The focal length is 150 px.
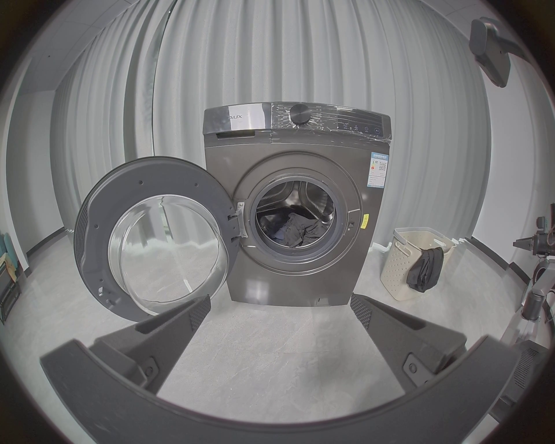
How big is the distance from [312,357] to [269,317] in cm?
26.3

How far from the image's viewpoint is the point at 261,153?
0.417 meters

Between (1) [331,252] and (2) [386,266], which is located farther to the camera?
(2) [386,266]

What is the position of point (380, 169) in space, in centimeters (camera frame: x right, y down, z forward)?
(32.8, -16.4, 40.8)

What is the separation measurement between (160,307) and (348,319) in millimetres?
764

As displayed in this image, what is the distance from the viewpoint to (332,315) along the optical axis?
0.635m

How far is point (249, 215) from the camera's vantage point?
504mm

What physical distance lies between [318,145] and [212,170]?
33.6 centimetres

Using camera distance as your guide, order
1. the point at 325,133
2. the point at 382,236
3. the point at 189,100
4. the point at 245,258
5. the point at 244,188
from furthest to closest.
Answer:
1. the point at 382,236
2. the point at 189,100
3. the point at 245,258
4. the point at 244,188
5. the point at 325,133

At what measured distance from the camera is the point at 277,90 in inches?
29.65

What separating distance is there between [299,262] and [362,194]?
13.28 inches

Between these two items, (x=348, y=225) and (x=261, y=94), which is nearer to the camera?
(x=348, y=225)

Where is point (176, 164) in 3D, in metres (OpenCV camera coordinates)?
(-0.228, -0.128, 0.288)

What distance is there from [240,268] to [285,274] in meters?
0.184

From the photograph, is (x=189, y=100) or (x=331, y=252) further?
(x=189, y=100)

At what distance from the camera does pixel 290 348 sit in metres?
0.497

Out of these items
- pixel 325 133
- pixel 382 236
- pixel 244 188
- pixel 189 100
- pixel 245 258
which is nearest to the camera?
pixel 325 133

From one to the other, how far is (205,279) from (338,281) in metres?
0.524

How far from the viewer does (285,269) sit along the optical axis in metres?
0.584

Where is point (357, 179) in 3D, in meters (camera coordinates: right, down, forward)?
(0.250, -0.131, 0.427)

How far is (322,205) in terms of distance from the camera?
759 mm

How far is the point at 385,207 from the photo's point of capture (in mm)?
1059

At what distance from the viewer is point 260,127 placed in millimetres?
378
